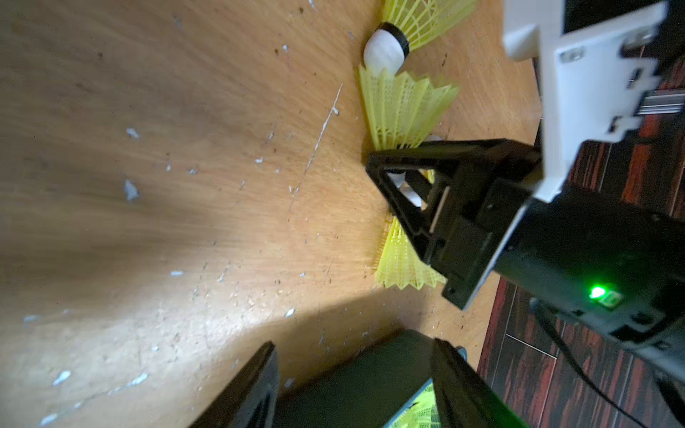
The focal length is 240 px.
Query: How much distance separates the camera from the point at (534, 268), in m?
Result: 0.109 m
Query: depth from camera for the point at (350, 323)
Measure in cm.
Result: 22.2 cm
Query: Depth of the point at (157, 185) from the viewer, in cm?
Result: 10.3 cm
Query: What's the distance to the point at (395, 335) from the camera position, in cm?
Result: 28.9 cm
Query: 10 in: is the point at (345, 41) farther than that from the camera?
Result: nope
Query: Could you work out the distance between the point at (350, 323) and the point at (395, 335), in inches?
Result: 3.8 in
